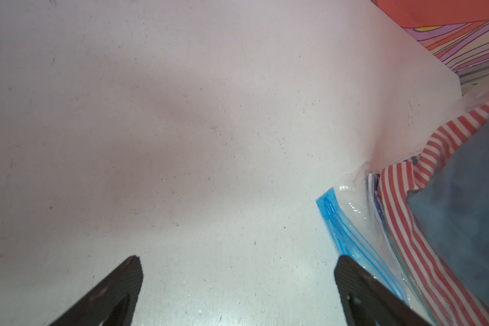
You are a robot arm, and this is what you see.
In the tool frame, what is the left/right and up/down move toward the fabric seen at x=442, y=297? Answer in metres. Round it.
Go 0.23m right and 0.14m down.
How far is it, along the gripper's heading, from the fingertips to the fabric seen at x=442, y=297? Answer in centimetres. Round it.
7cm in the pointing direction.
